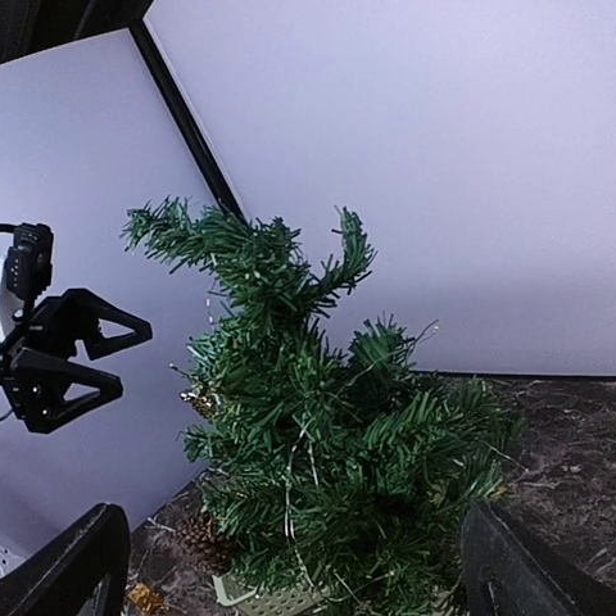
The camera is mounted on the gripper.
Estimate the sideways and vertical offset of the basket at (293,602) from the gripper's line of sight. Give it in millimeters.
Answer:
left: 2 mm, then down: 399 mm
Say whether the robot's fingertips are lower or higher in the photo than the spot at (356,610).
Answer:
higher
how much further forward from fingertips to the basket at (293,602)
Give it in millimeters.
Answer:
179 mm
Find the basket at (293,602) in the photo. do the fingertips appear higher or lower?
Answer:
higher
